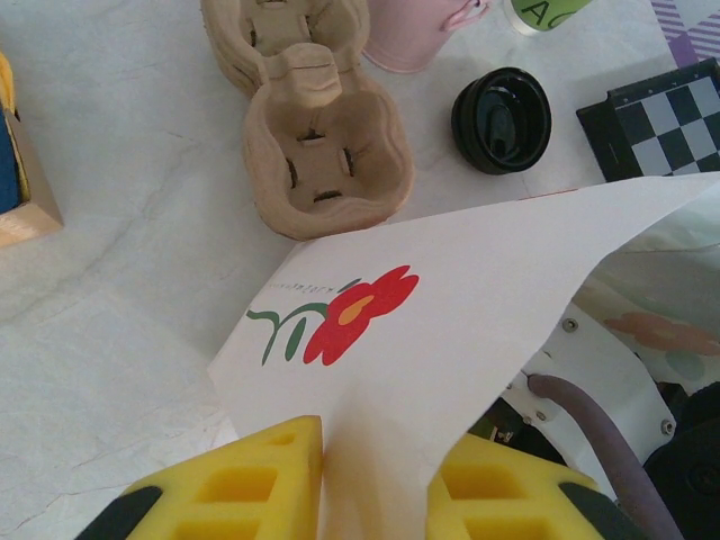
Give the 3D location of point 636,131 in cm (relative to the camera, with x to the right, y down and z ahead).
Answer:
(28.4, -14.1, 44.0)

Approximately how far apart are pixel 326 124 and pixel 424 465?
11.37 inches

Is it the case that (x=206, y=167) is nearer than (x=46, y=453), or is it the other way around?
(x=46, y=453)

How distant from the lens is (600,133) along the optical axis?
18.01 inches

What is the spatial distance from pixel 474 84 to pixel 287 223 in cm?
22.1

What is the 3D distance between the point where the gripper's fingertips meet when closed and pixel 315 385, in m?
0.031

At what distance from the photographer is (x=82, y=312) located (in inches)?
11.80

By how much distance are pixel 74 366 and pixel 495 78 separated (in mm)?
394

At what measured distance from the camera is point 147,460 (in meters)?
0.298

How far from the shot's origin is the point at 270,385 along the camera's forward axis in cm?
15.5

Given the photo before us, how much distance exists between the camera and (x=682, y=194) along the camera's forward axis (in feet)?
0.270

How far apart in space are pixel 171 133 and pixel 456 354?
0.324 metres

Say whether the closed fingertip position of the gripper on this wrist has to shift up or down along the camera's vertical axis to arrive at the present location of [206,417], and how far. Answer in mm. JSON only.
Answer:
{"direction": "down", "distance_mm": 70}

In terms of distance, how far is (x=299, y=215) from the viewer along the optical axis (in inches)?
10.86

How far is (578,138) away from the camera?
1.539ft

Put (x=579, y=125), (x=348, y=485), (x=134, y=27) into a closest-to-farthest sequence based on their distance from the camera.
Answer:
1. (x=348, y=485)
2. (x=134, y=27)
3. (x=579, y=125)

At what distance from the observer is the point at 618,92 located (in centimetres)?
44.0

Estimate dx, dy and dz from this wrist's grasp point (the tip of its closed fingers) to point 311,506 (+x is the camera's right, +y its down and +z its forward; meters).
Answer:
(-0.008, 0.005, -0.019)

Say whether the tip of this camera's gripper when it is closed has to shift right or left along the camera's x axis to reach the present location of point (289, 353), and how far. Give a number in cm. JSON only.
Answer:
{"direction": "left", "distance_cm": 2.4}

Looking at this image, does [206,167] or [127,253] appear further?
[206,167]

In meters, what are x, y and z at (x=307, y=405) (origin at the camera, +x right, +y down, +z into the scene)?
(-0.012, 0.036, 0.118)

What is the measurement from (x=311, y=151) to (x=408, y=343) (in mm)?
253

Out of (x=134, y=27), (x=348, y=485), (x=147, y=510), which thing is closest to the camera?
(x=147, y=510)

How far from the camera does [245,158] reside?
0.923ft

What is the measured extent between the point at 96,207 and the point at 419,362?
1.001 ft

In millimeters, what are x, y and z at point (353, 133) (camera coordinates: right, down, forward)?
(0, -101, 325)

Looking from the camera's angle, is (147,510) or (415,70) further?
(415,70)
